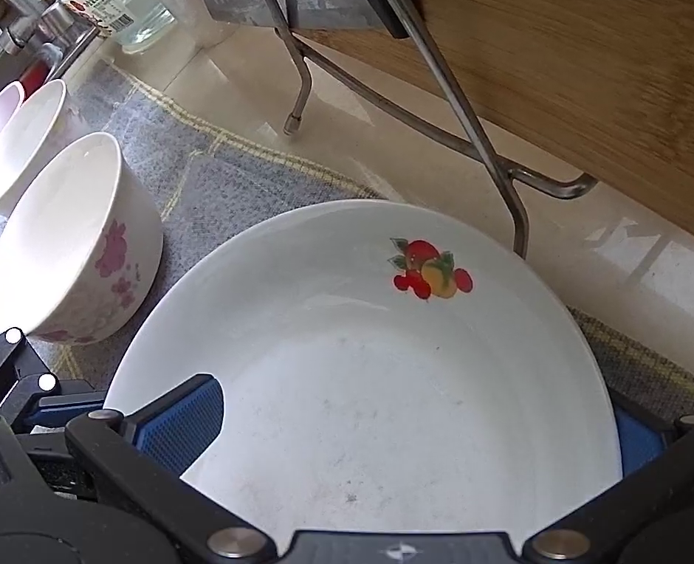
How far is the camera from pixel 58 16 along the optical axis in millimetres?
509

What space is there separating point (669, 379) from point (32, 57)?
0.826 meters

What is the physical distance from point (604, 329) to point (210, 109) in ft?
0.830

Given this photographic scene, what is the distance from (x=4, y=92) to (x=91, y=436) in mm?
775

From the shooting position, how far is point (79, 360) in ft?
0.879

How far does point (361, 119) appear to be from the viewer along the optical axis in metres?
0.242

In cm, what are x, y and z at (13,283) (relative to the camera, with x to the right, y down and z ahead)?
(-17.5, 0.3, 25.0)

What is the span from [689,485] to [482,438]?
0.302ft

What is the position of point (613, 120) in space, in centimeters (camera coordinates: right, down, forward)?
(5.6, -3.4, 10.3)

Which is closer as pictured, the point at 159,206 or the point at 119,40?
the point at 159,206

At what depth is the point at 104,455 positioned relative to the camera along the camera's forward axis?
7.6 cm

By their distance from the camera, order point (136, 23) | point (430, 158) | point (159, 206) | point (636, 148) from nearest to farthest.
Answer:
point (636, 148), point (430, 158), point (159, 206), point (136, 23)

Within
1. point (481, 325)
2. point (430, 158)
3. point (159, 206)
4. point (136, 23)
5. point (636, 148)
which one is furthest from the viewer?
point (136, 23)

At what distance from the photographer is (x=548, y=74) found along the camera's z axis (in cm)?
11.1

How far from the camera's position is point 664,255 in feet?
0.503

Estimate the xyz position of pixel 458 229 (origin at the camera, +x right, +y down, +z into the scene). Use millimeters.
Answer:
(32, -15, 155)

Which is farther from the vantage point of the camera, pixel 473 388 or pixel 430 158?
pixel 430 158

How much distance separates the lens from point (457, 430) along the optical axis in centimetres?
15.9

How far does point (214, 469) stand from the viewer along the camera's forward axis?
7.79 inches

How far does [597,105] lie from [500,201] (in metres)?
0.085

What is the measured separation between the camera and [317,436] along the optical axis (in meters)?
0.182
